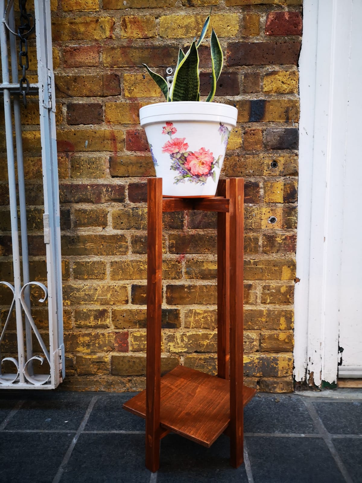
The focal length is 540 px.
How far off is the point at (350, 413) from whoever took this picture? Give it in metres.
The camera is 1.6 m from the point at (350, 413).
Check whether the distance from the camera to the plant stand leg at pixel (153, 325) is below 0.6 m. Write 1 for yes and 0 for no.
0
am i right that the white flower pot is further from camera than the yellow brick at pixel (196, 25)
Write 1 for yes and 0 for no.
0
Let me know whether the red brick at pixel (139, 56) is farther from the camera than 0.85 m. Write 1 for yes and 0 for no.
1
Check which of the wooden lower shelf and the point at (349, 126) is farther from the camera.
The point at (349, 126), it's more distant.
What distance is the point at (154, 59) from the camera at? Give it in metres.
Roughly 1.5 m.
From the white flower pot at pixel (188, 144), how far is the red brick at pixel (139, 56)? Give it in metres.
About 0.5 m apart.
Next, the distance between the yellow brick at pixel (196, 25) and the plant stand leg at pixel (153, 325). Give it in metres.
They're about 0.8 m apart.
